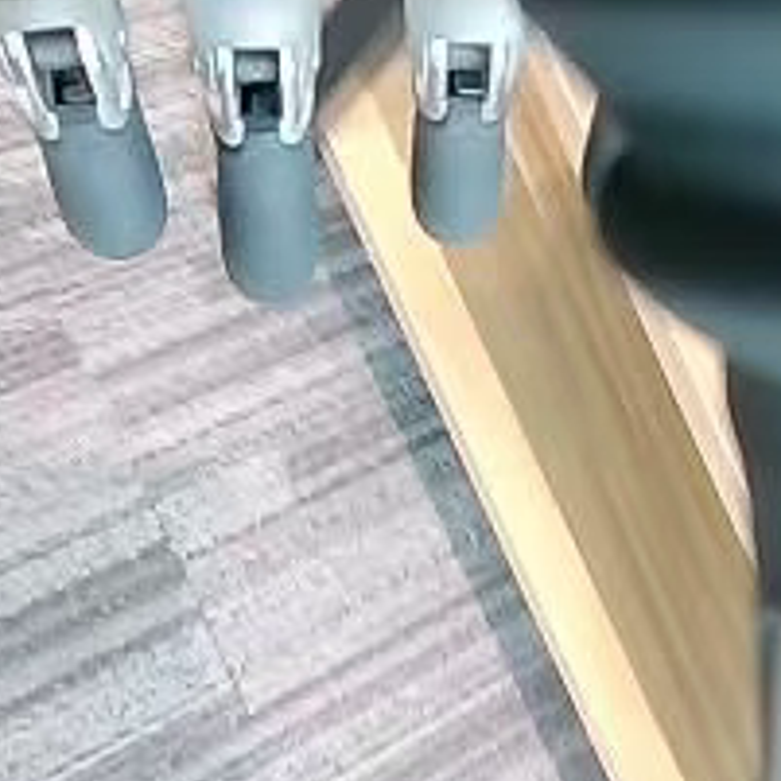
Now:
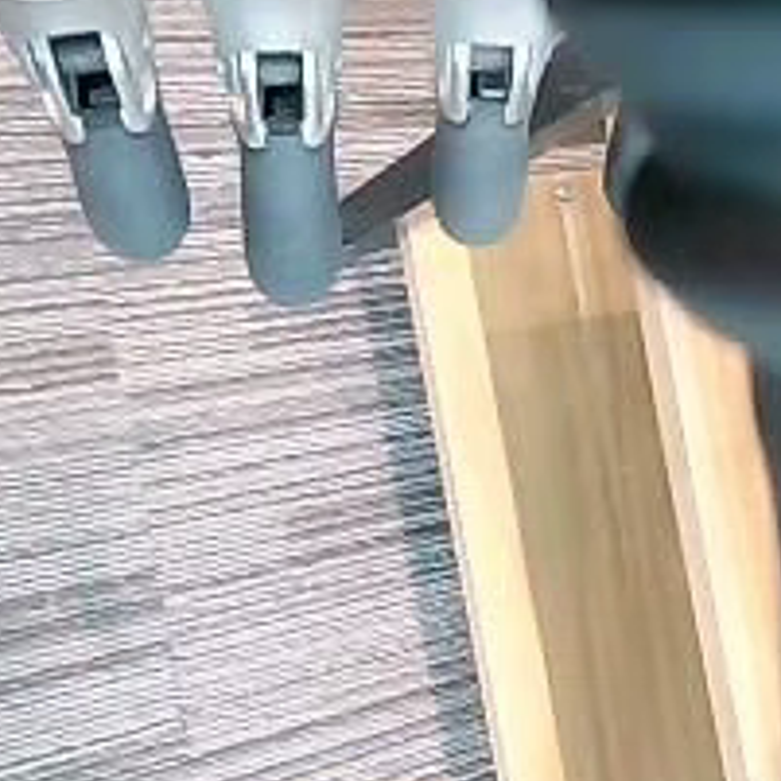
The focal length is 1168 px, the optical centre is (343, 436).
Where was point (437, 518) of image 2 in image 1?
[435, 427]
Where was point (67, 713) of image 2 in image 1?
[116, 699]
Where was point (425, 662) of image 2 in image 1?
[459, 568]
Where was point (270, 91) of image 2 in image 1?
on the gripper
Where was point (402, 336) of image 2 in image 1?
[356, 248]
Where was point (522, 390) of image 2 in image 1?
[483, 268]
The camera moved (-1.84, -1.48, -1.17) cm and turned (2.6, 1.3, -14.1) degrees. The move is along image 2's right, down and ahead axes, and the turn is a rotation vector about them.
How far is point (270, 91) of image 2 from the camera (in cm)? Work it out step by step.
Same point in image 1: it moves with the camera, so can't triangulate
Estimated depth ≈ 14.8 cm
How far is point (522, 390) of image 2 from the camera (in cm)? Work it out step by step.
Same point in image 1: (483, 268)
Lens distortion: small
With the camera's turn undone = (483, 268) rotated by (-2.6, -1.3, 14.1) degrees = (486, 357)
Parallax in x = 486 - 522 = -36 px
Pixels from centre = 486 - 343 = 143 px
Depth = (focal length × move right - pixels from centre × move ahead) / parallax = (1168 × (-1.84) - 143 × (-1.17)) / (-36) = (-2149.12 - (-167.31)) / (-36) = -1981.81 / (-36) = 55.1 cm
